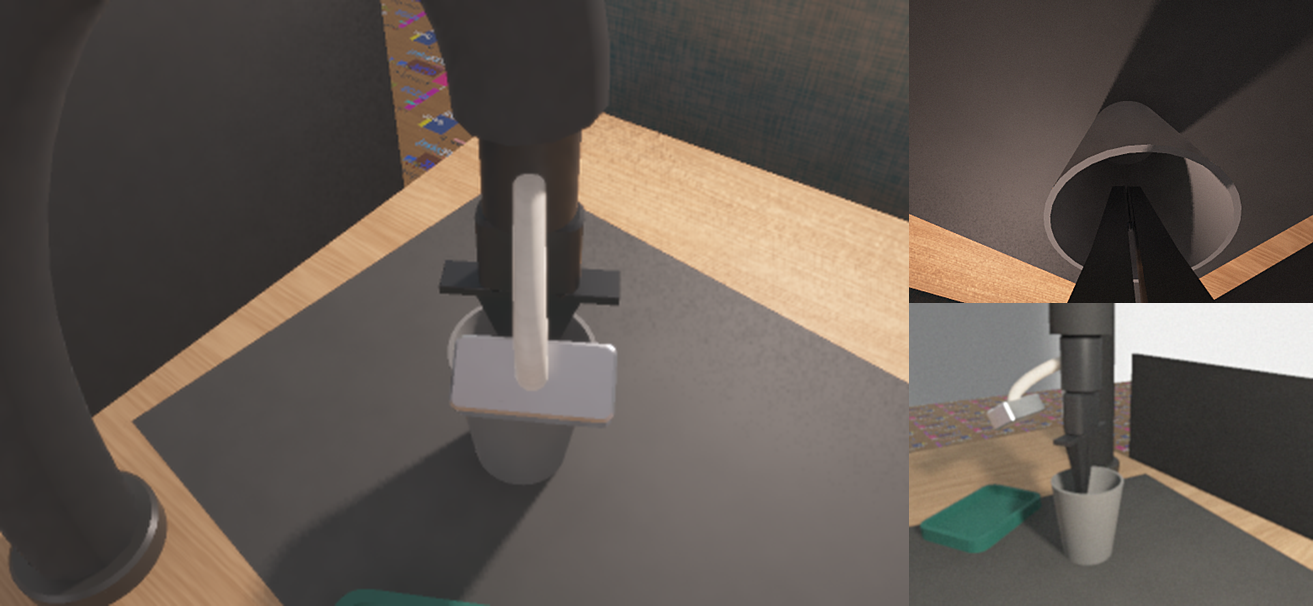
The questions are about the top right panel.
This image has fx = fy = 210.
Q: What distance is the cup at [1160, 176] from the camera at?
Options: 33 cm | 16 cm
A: 16 cm
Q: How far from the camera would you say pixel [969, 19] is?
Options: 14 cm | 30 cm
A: 14 cm
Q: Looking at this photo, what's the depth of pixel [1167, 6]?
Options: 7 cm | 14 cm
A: 14 cm
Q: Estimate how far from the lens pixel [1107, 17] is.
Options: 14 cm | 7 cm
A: 14 cm
